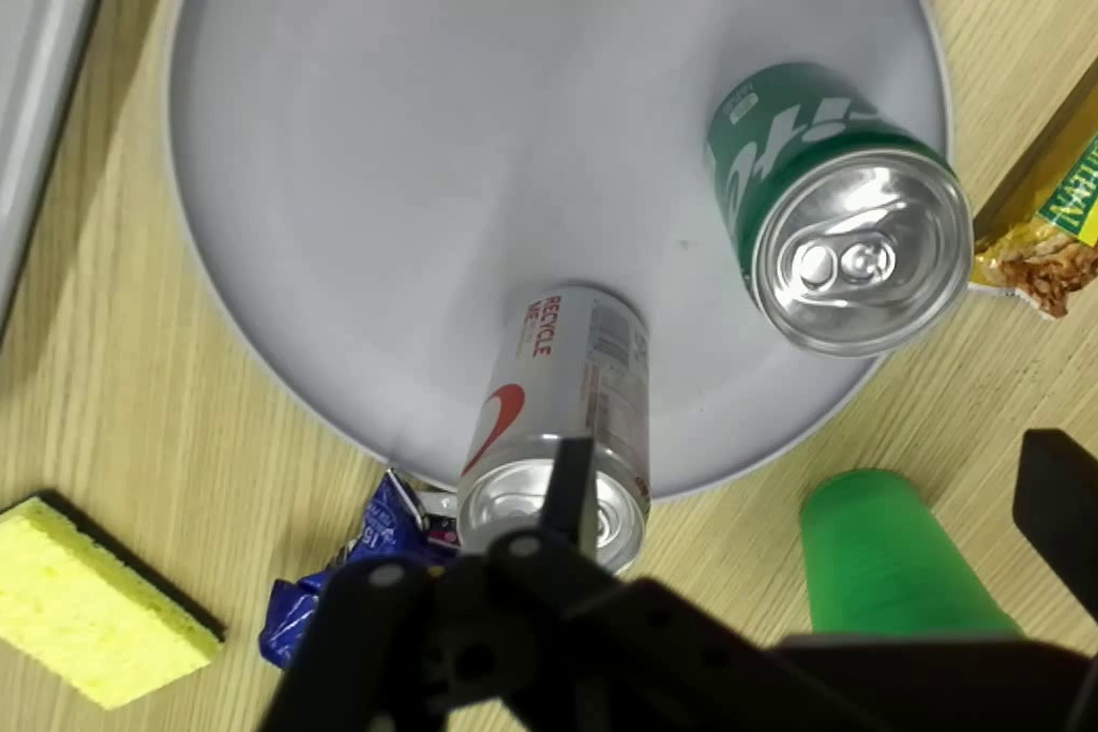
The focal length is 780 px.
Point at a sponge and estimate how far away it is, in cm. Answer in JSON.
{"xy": [87, 599], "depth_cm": 35.3}
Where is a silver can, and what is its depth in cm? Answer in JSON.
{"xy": [567, 375], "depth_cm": 24.2}
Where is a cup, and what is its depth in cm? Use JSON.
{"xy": [888, 557], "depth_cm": 30.1}
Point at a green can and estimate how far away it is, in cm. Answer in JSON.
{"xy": [825, 193], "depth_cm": 17.8}
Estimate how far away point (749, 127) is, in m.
0.222
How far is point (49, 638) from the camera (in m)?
0.364
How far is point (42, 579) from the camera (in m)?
0.345
